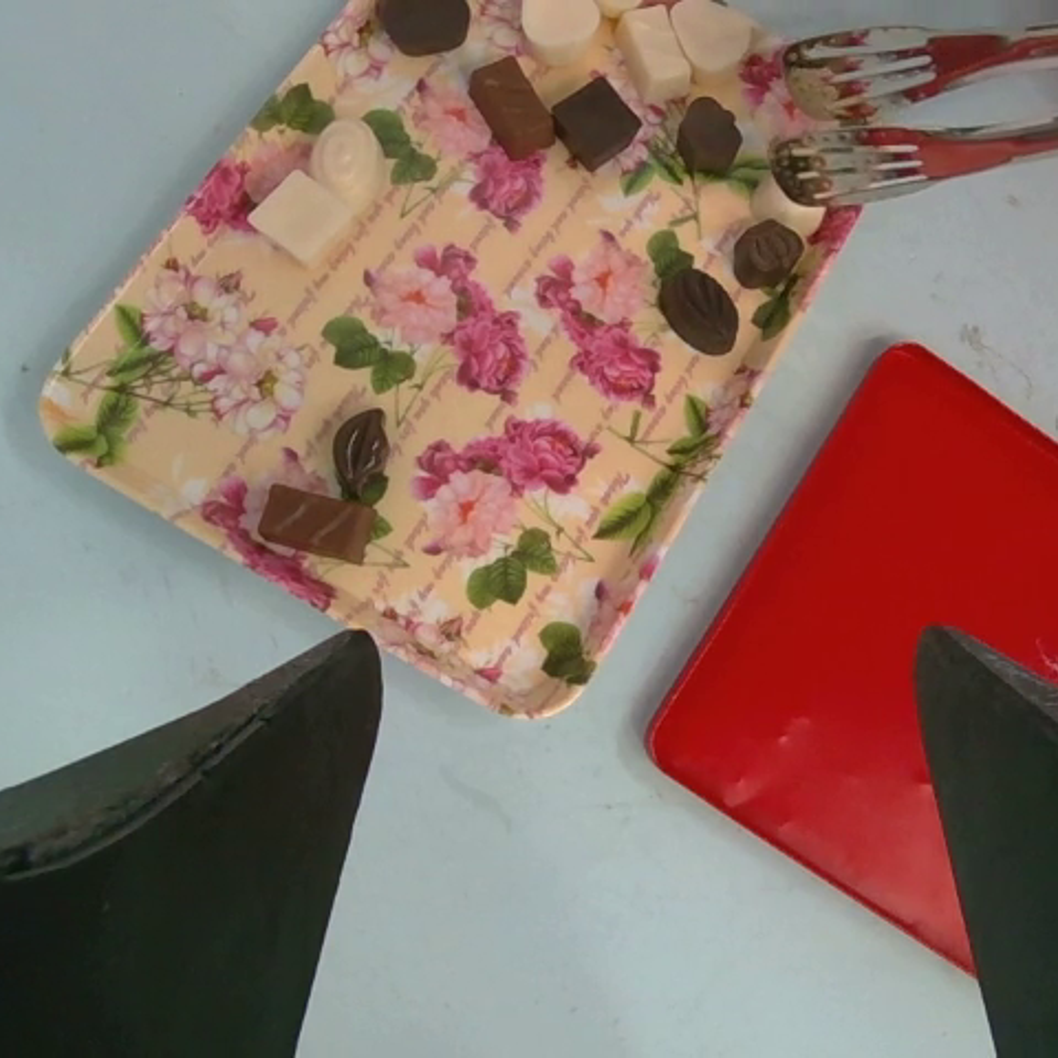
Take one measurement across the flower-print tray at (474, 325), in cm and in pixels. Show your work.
Actual size: about 21.4 cm
Opposite edges: (235, 147), (730, 436)
Apparent size = sqrt((730 - 235)^2 + (436 - 147)^2) = 573 px
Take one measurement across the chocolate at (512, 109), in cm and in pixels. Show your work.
Actual size: about 3.8 cm
Opposite edges: (487, 64), (536, 150)
Apparent size = sqrt((536 - 487)^2 + (150 - 64)^2) = 99 px
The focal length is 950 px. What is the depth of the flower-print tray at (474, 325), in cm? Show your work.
Distance = focal length * actual size / apparent size = 950 * 21.4 / 573 = 35.5 cm
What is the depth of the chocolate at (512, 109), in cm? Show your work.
Distance = focal length * actual size / apparent size = 950 * 3.8 / 99 = 36.5 cm
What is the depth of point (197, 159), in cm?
35.8
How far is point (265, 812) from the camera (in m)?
0.10
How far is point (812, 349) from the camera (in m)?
0.39
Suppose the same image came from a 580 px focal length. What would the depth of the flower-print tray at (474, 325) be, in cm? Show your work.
Distance = focal length * actual size / apparent size = 580 * 21.4 / 573 = 21.7 cm
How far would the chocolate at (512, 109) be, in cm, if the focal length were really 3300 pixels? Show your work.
Distance = focal length * actual size / apparent size = 3300 * 3.8 / 99 = 126.7 cm
